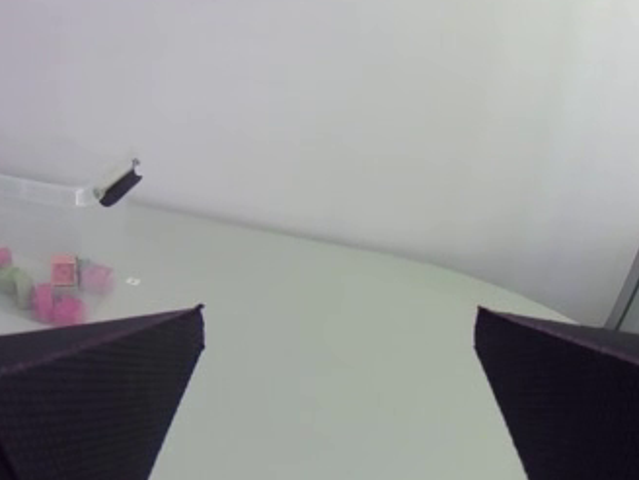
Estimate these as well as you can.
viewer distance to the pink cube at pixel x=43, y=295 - 398 millimeters.
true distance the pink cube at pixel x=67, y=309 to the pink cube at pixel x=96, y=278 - 52 millimeters.
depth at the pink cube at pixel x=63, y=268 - 388 millimeters.
